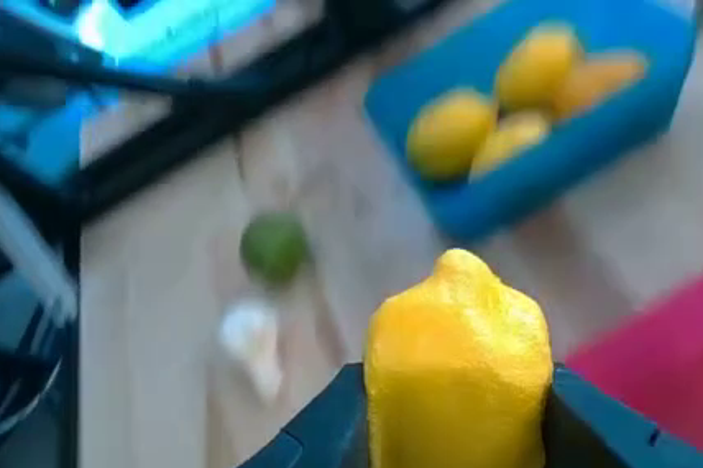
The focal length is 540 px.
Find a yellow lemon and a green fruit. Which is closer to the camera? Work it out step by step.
Yellow lemon: at (457, 353), depth ≈ 9.2 cm
Green fruit: at (273, 245), depth ≈ 38.7 cm
Compare the depths: 9.2 < 38.7
Closer to the camera: yellow lemon
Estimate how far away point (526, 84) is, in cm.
34.1
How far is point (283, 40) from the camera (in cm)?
53.0
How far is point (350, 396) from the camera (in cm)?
8.7
